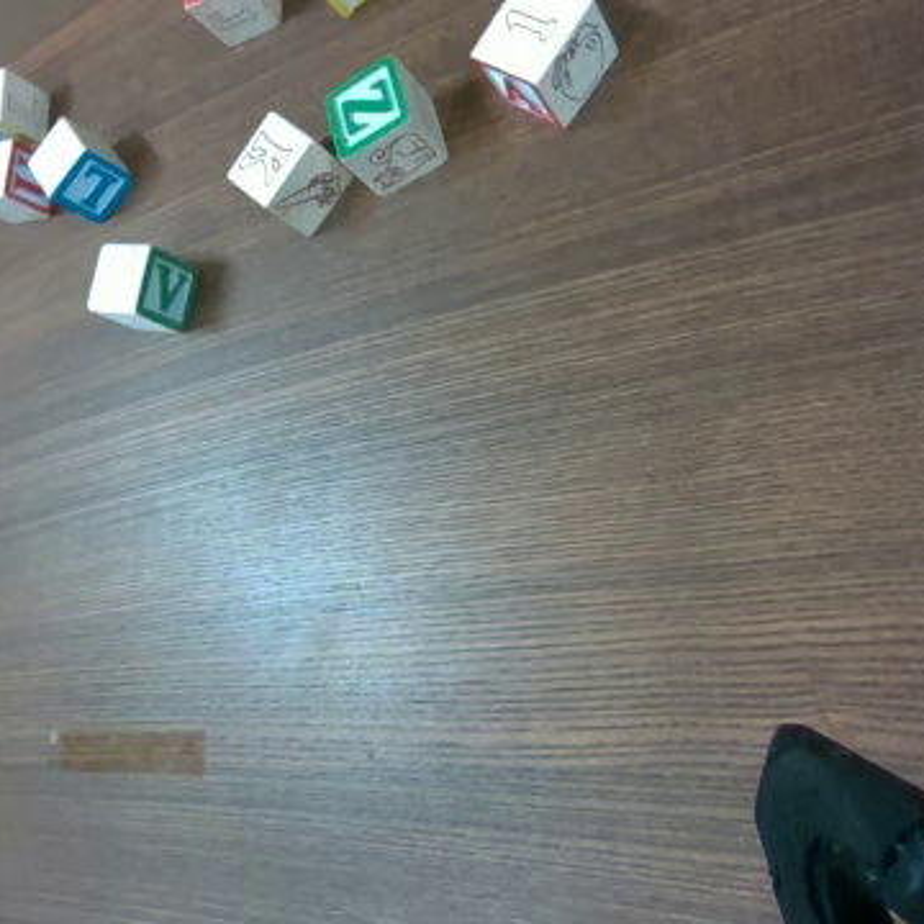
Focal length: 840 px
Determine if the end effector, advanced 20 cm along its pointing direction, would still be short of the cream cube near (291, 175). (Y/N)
Y
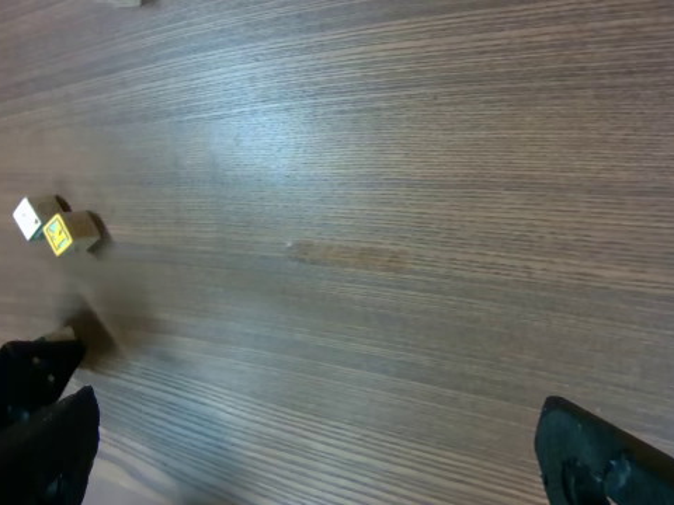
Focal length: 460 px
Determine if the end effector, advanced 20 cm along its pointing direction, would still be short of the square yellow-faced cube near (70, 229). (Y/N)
Y
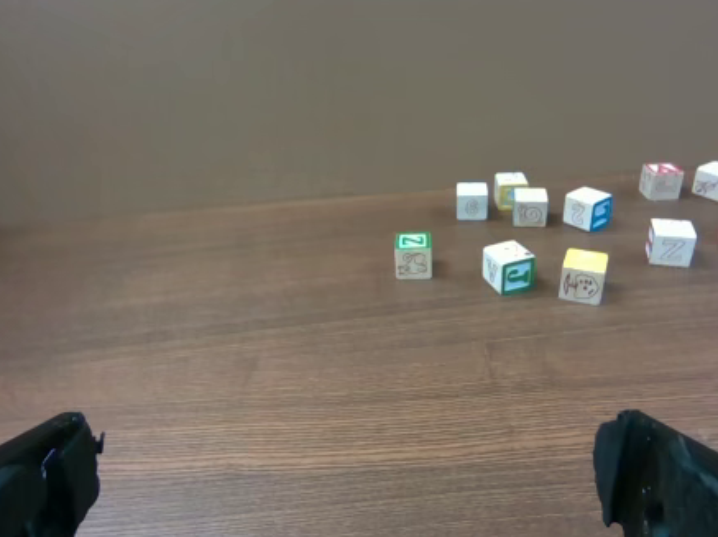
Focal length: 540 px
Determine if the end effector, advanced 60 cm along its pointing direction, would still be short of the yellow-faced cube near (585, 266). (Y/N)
N
